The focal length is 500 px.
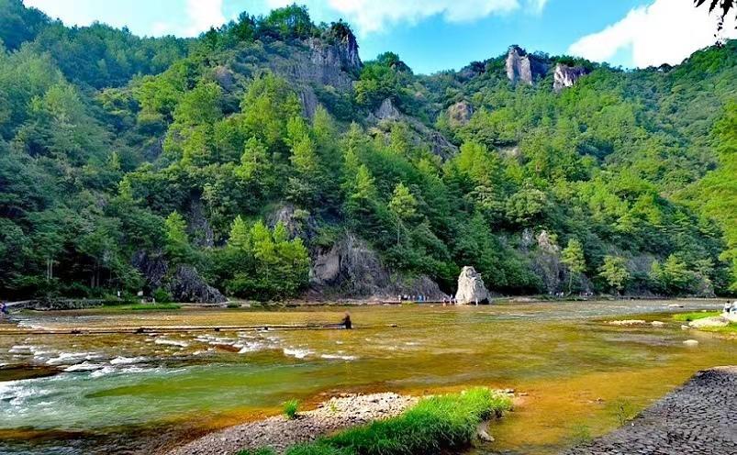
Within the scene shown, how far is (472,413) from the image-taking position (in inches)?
478

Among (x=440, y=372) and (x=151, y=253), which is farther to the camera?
(x=151, y=253)

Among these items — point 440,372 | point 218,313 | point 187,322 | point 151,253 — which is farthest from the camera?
point 151,253

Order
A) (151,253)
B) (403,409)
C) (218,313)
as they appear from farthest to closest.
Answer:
(151,253) → (218,313) → (403,409)

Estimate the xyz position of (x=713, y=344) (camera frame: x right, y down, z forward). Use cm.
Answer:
(1969, 668, 2830)

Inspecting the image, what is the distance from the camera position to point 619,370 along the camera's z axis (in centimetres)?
2047

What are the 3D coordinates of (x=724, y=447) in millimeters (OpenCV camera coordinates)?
(7390, 4561, 10289)

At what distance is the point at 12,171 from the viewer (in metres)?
63.3

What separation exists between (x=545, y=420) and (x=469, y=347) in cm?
1483

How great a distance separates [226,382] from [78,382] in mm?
5067

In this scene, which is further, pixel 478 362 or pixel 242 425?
pixel 478 362

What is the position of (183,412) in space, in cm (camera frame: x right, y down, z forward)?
(-516, 515, 1380)

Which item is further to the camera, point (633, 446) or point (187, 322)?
point (187, 322)

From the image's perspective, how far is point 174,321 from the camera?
139 ft

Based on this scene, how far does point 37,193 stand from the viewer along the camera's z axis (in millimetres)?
64000

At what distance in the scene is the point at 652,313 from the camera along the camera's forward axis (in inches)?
2259

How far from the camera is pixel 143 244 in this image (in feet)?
242

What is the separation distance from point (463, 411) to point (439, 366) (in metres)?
9.85

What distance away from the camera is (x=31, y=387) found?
54.3 ft

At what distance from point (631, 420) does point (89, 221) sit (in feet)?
228

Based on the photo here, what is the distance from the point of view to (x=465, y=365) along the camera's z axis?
2173 centimetres

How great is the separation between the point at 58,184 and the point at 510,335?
71681mm

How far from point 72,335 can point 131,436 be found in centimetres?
2260
